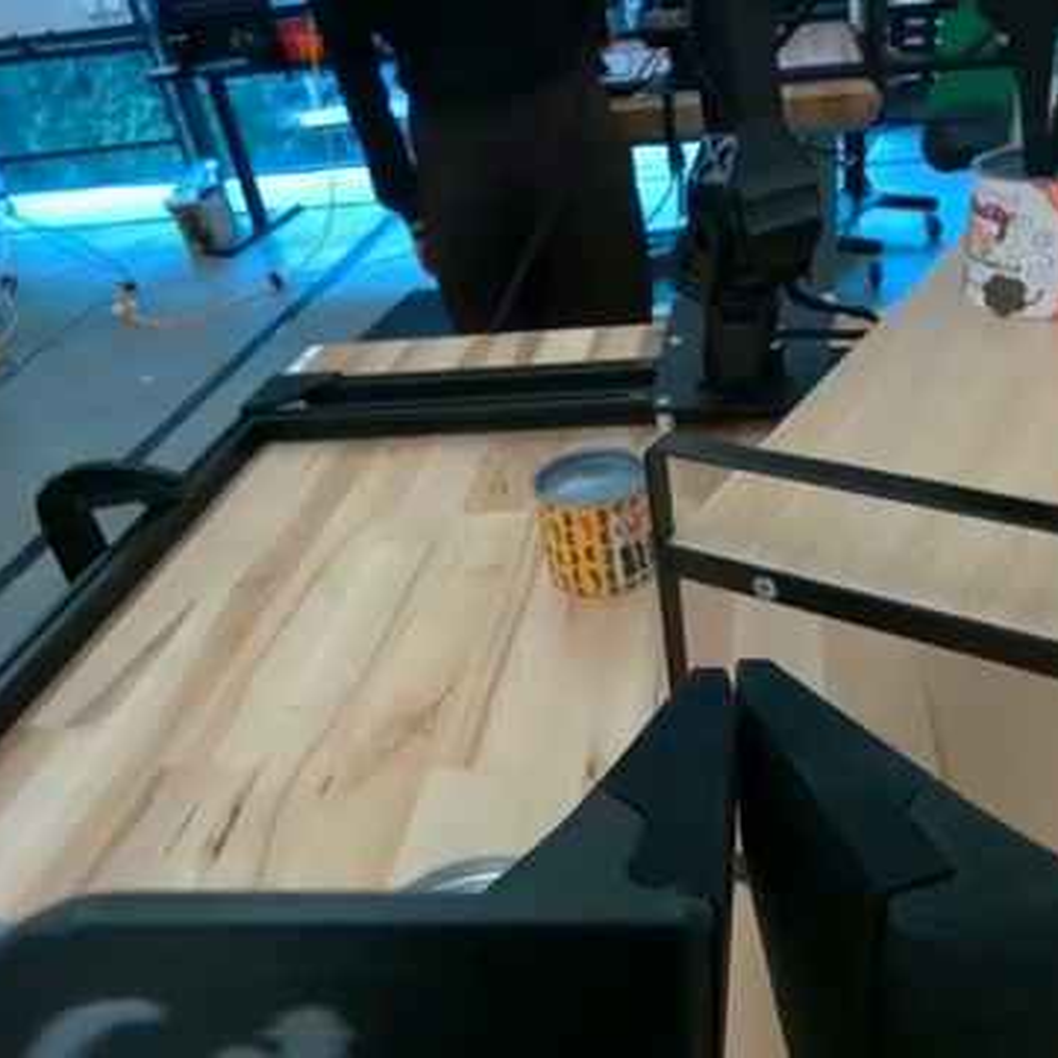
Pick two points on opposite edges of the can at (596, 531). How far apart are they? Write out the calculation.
True span ≈ 8.1 cm
Opposite edges: (586, 449), (604, 595)
Span in the image = sqrt((604 - 586)^2 + (595 - 449)^2) = 147 px
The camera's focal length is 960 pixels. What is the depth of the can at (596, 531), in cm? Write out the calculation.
Distance = focal length * true span / span in the image = 960 * 8.1 / 147 = 52.9 cm
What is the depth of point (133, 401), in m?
2.80
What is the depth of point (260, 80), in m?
3.93
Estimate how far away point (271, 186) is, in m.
4.18
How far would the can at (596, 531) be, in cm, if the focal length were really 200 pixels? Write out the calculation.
Distance = focal length * true span / span in the image = 200 * 8.1 / 147 = 11.0 cm
